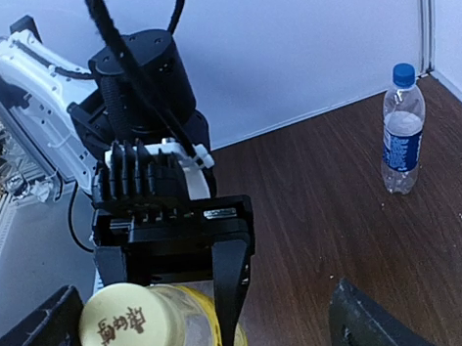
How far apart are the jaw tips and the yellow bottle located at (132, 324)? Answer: I estimate 2.4 cm.
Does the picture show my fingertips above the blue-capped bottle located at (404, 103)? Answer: No.
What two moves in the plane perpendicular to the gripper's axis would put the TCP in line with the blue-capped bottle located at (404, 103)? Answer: Shift 26.3 cm to the right and 3.2 cm down.
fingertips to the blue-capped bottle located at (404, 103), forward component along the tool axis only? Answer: 30.0 cm from the fingertips.
